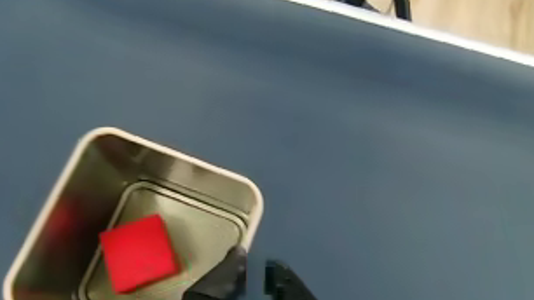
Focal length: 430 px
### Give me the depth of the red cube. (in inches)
approx. 8.7 in

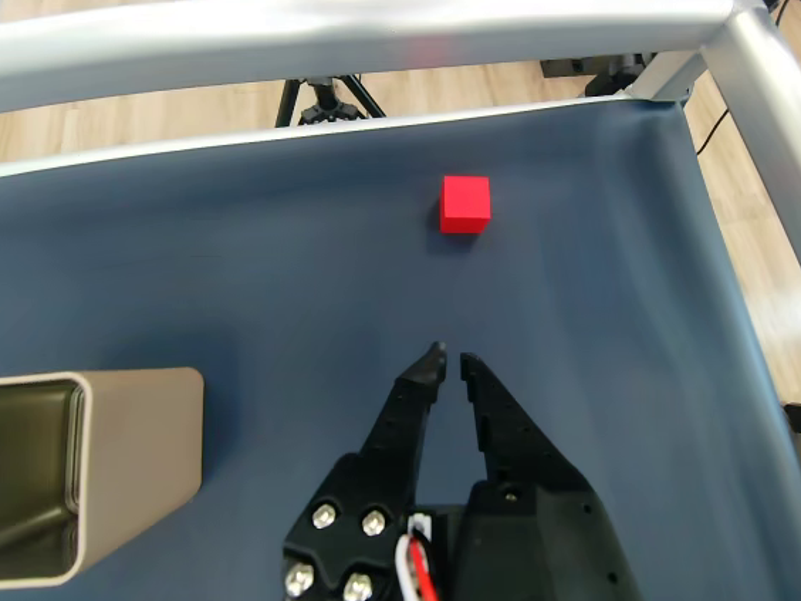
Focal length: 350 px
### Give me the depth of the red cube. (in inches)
approx. 9.4 in

